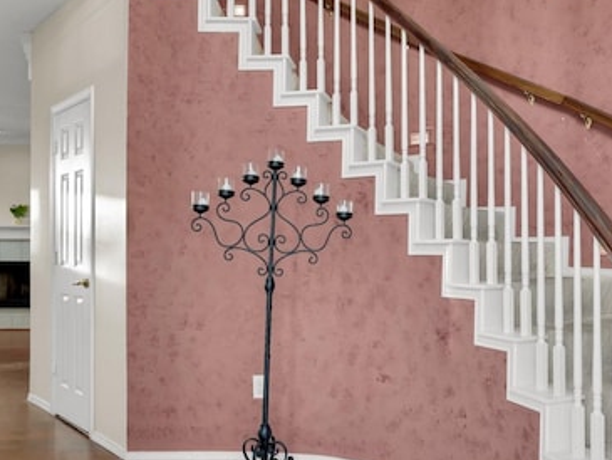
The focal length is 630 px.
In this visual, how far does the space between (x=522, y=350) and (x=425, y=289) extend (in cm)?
69

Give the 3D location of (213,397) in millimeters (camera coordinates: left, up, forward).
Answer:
(516, -949, 3575)

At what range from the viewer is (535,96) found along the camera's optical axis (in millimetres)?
3582

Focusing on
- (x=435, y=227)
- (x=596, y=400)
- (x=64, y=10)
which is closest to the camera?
(x=596, y=400)

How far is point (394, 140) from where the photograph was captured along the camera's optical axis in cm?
407

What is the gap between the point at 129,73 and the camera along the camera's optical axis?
12.2 feet

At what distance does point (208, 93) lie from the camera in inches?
143

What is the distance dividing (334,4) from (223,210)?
137cm

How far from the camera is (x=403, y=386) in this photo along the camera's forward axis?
10.4 ft

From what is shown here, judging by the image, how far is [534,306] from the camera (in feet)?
9.35

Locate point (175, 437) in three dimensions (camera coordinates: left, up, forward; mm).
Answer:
(739, -1184, 3606)

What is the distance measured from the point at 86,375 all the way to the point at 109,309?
2.16 feet

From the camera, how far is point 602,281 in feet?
10.6

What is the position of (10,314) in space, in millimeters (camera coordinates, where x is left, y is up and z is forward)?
(4360, -1272, 9676)

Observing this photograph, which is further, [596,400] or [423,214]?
[423,214]

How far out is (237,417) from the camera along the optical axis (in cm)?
355

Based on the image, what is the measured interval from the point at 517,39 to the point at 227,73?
1.78 meters

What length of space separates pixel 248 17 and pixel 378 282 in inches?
65.7

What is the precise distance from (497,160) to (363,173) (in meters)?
0.99

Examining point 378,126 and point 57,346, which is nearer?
point 378,126

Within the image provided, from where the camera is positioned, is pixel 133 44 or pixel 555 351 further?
pixel 133 44

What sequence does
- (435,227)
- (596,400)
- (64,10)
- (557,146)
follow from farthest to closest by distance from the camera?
1. (64,10)
2. (557,146)
3. (435,227)
4. (596,400)

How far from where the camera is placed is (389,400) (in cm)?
324
